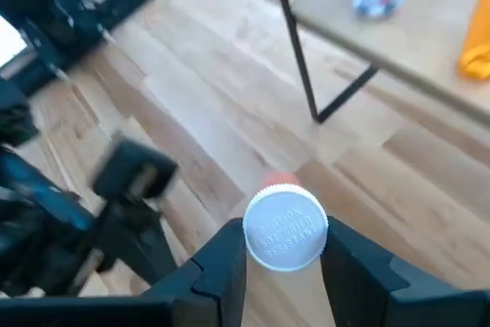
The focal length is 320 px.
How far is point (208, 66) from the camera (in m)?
0.448
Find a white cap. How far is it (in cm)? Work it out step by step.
Location: (285, 229)
Edge pixels: (277, 183), (294, 270)
Size in pixels = sqrt((294 - 277)^2 + (270 - 183)^2) = 89 px
True size ≈ 2.6 cm
Distance from the camera = focal length * true size / size in pixels = 320 * 2.6 / 89 = 9.3 cm
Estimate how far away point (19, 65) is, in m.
0.584
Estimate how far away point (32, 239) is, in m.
0.178
